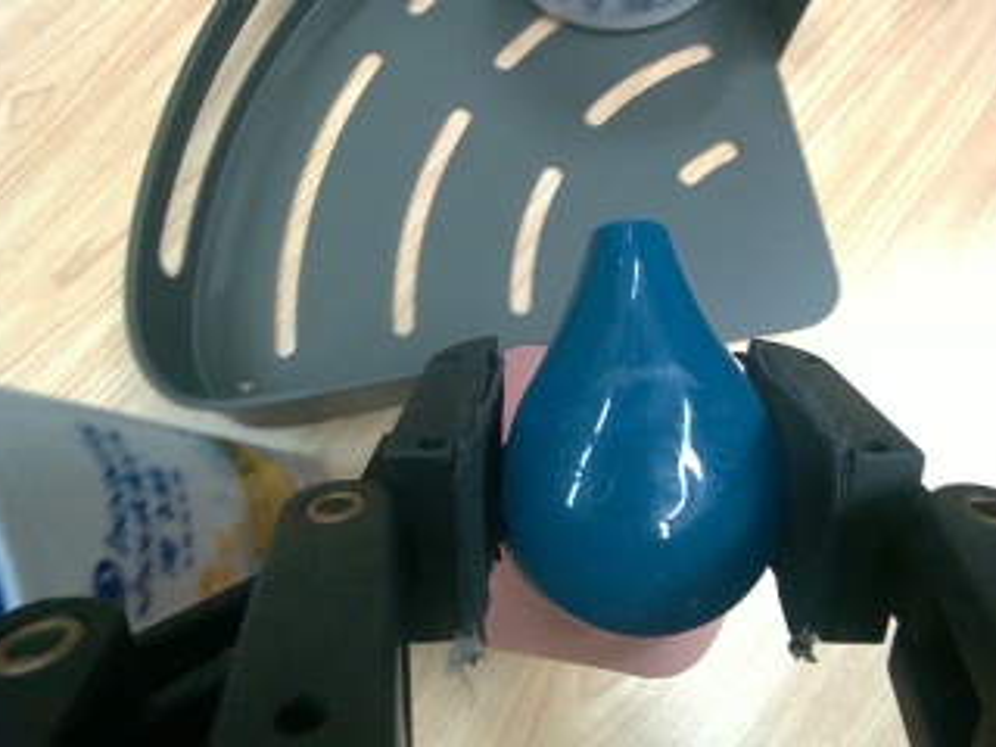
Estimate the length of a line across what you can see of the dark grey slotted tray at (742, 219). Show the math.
Actual size ≈ 22.1 cm
Opposite edges: (138, 210), (817, 210)
Size in pixels = 817 - 138 = 679 px
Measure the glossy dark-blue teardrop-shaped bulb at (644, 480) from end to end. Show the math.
Actual size ≈ 5.7 cm
Opposite edges: (644, 222), (644, 633)
Size in pixels = 633 - 222 = 411 px
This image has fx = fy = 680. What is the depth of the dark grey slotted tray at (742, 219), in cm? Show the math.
Depth = focal length · actual size / size in pixels = 680 · 22.1 / 679 = 22.1 cm
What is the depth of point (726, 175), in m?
0.244
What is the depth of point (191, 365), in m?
0.219
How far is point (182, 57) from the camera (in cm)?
24.7
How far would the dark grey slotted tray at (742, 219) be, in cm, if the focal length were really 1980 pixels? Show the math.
Depth = focal length · actual size / size in pixels = 1980 · 22.1 / 679 = 64.4 cm
